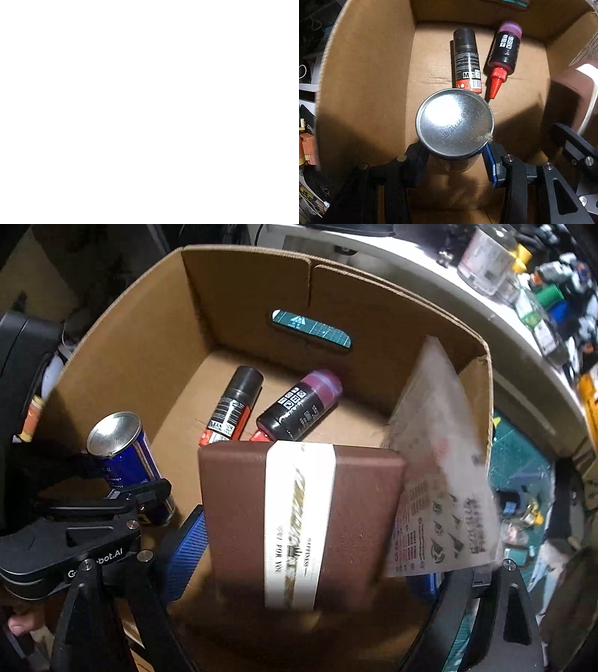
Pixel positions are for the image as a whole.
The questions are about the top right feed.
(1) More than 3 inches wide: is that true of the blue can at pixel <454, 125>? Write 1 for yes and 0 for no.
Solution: 0
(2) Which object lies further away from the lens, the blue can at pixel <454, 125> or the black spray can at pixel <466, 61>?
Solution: black spray can
